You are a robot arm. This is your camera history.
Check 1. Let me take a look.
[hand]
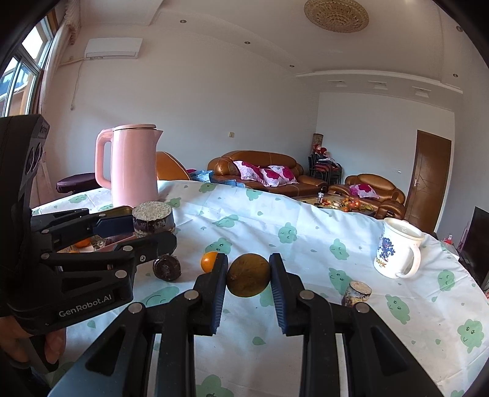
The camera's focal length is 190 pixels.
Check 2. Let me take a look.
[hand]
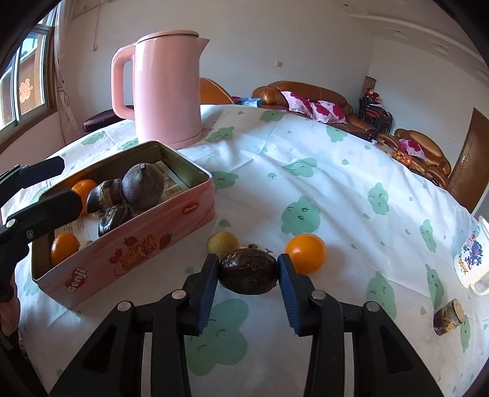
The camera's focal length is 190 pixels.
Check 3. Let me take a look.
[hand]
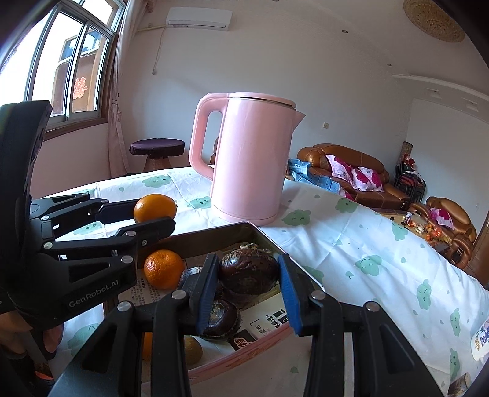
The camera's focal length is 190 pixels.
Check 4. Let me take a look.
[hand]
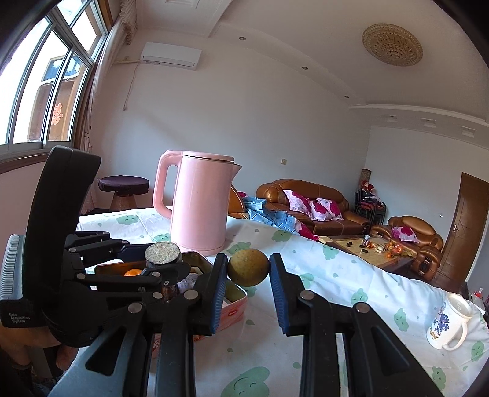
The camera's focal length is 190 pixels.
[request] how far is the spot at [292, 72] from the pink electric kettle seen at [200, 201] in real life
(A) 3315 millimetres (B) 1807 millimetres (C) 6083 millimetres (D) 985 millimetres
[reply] A
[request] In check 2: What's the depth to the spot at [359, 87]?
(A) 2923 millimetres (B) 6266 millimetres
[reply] A
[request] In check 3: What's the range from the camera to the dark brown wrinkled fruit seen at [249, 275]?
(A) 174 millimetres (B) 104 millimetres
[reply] B
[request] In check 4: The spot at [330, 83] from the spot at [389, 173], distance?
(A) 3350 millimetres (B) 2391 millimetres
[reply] B
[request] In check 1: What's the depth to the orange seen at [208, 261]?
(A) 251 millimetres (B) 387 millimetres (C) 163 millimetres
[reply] A
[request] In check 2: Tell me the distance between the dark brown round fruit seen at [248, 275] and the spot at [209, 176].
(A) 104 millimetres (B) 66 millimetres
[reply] A
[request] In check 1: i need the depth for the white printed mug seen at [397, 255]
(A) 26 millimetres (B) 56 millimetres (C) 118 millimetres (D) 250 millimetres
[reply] D
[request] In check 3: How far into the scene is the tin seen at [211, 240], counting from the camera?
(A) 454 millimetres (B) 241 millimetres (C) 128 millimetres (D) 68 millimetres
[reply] B
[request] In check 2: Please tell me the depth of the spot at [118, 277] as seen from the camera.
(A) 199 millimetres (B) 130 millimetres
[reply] B
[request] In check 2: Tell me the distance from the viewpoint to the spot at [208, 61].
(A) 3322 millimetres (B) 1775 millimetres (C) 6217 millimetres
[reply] B
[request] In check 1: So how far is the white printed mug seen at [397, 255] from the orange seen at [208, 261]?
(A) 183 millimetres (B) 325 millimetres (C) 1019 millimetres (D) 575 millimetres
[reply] B
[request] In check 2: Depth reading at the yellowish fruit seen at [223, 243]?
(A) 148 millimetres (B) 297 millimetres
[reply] A
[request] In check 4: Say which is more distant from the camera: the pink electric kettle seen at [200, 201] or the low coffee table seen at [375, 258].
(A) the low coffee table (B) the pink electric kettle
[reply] A
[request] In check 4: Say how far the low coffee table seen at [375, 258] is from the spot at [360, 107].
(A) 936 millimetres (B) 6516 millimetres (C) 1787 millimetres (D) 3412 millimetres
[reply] D
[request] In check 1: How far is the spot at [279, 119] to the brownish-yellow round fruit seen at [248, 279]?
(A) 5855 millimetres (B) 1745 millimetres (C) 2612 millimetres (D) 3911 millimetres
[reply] D
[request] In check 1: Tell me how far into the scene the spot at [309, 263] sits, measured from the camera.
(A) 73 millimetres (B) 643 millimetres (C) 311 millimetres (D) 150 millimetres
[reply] C
